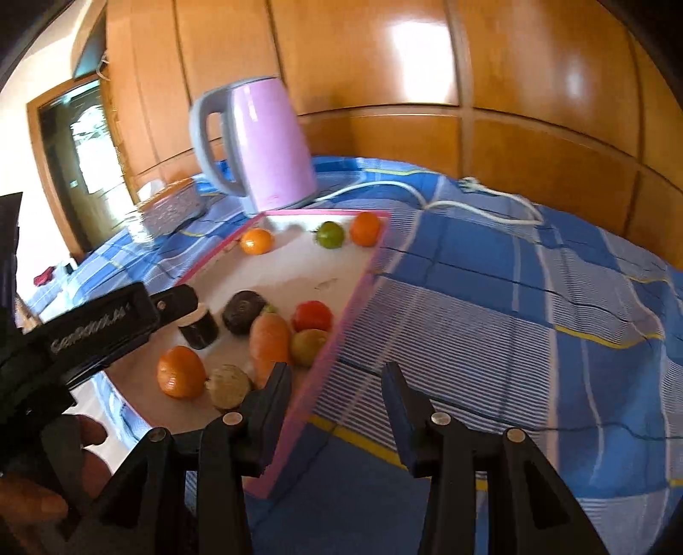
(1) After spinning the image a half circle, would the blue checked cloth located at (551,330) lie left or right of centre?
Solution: left
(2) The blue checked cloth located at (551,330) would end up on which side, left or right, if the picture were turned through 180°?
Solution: left
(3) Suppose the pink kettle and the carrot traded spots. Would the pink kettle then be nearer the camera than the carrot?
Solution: yes
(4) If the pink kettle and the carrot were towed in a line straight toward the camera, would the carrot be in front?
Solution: yes
